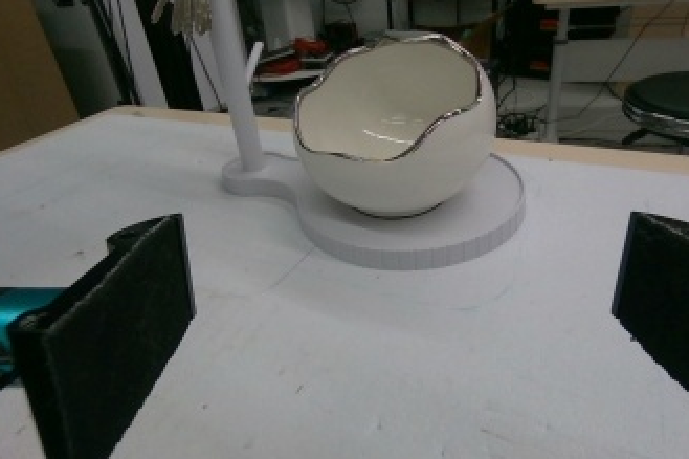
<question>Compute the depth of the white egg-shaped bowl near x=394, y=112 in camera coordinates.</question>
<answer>32.8 cm</answer>
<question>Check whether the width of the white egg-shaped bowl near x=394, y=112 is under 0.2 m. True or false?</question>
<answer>True</answer>
